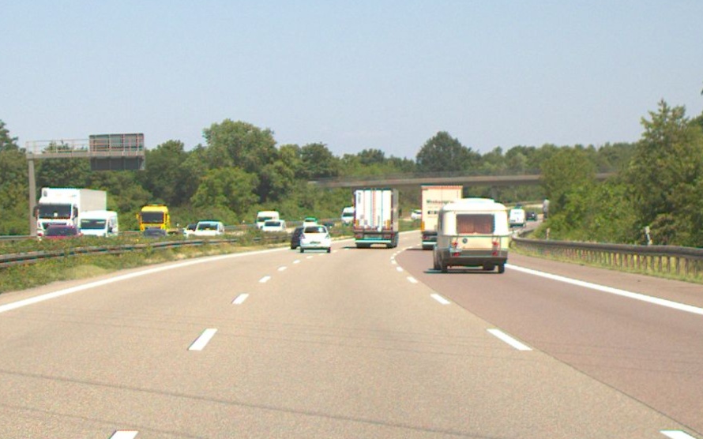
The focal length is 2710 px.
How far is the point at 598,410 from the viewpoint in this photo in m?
20.7

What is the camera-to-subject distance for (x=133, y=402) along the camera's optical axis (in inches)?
838

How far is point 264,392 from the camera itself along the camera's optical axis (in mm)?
22604

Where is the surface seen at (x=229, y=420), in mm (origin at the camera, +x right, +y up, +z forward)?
(-877, -1434, 19443)

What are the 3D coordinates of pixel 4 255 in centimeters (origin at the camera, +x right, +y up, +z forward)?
(-799, -82, 6207)

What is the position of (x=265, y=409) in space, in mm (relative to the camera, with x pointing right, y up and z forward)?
(-652, -1427, 20441)

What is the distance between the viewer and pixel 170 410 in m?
20.3

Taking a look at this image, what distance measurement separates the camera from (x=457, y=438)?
1822 cm

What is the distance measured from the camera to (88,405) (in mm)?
21038

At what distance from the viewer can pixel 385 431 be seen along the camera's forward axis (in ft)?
61.4

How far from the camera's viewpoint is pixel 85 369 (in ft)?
85.4

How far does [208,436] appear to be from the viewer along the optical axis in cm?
1840
